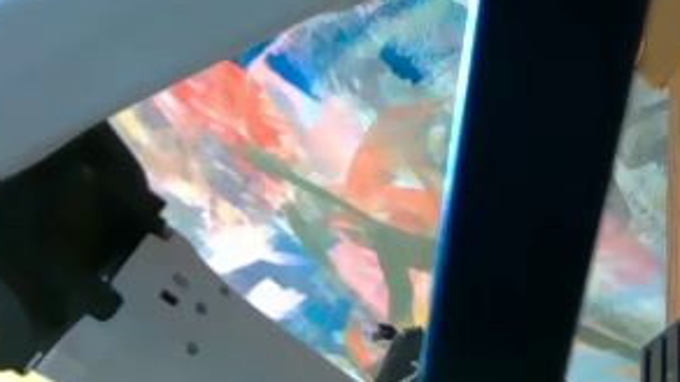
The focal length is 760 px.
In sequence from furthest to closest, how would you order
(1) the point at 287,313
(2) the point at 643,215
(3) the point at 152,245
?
(1) the point at 287,313
(2) the point at 643,215
(3) the point at 152,245

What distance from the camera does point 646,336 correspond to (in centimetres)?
108.7

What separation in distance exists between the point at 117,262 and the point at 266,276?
40.02 inches

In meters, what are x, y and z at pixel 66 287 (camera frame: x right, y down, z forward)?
(-0.103, 0.035, 0.310)

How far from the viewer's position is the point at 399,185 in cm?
108.1

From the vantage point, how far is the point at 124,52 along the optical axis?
0.796 feet

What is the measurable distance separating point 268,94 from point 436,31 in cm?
27.3

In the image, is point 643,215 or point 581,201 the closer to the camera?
point 581,201

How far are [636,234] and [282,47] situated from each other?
0.523 meters

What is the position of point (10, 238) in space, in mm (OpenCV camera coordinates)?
(-117, 16, 295)

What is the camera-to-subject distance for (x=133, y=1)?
0.231 meters

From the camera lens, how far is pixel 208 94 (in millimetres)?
1085

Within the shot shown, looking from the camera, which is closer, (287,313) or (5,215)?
(5,215)

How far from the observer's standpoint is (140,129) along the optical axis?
1187mm

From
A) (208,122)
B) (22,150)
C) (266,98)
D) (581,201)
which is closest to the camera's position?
(581,201)

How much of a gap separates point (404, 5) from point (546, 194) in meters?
0.840

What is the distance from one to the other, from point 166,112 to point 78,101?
90.4 centimetres

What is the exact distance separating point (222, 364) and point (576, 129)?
0.301 m

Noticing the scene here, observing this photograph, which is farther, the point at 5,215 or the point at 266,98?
the point at 266,98

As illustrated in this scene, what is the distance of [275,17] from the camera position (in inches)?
8.61

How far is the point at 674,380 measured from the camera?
499 mm

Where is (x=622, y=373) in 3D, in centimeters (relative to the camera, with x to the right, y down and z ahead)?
(44.1, 28.4, 116.4)

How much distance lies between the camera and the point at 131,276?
33.1cm
